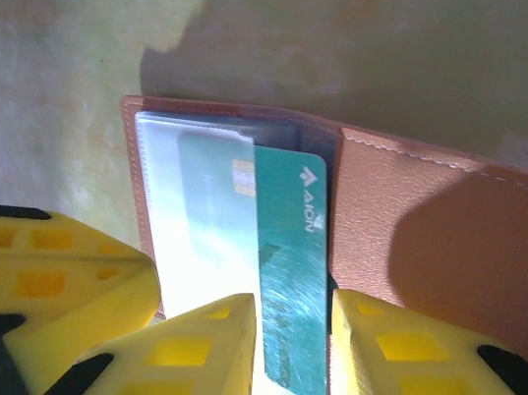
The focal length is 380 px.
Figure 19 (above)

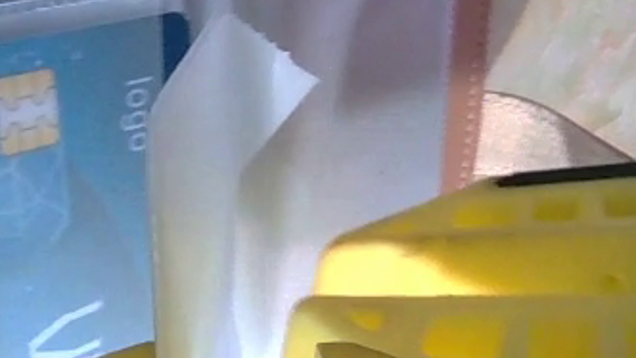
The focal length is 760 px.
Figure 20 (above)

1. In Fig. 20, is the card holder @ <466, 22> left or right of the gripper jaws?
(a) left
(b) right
b
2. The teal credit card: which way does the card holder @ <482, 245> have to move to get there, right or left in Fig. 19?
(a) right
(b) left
b
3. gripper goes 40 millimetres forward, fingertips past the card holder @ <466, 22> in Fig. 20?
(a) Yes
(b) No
b
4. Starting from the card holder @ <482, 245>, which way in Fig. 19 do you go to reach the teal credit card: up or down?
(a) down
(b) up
b
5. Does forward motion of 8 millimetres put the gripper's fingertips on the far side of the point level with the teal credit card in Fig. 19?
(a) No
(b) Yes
a
